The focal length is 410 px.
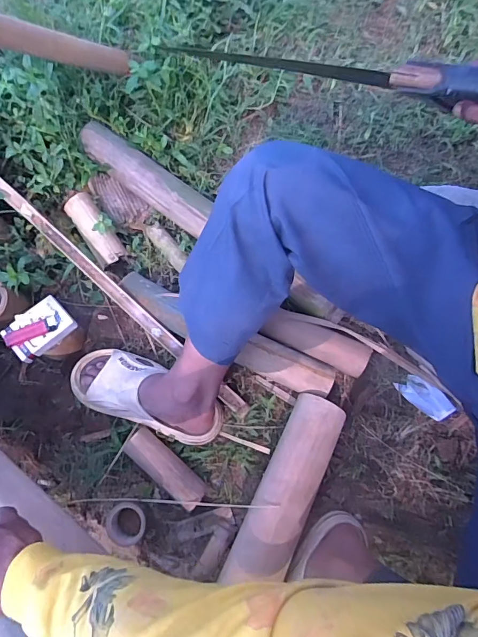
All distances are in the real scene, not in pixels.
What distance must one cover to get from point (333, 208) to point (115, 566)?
410mm

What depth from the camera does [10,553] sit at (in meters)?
0.404

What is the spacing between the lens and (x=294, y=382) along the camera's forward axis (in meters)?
0.719

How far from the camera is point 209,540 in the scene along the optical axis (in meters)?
0.696

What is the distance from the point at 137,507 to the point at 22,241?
0.521 m

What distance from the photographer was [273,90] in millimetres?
878

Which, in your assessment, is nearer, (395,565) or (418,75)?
(418,75)

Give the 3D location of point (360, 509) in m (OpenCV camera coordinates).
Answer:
(0.210, 0.329, 0.713)

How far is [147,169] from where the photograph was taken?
2.538ft

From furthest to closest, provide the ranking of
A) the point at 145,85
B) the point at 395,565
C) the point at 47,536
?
the point at 145,85 → the point at 395,565 → the point at 47,536

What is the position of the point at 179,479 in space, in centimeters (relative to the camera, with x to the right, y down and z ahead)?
(-9.7, 26.3, 67.8)

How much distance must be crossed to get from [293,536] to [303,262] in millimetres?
415

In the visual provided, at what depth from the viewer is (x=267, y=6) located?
35.67 inches

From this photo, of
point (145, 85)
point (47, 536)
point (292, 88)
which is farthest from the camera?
point (292, 88)

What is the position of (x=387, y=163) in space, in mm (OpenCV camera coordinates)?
(307, -322, 858)

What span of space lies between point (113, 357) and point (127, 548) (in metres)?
0.318

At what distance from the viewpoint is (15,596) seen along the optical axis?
362mm

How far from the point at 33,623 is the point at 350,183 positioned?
19.74 inches

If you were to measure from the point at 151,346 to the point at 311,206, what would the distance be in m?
0.430

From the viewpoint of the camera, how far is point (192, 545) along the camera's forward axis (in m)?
0.695

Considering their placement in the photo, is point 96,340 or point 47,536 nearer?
point 47,536

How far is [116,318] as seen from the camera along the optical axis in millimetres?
789

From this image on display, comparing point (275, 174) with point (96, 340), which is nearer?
point (275, 174)
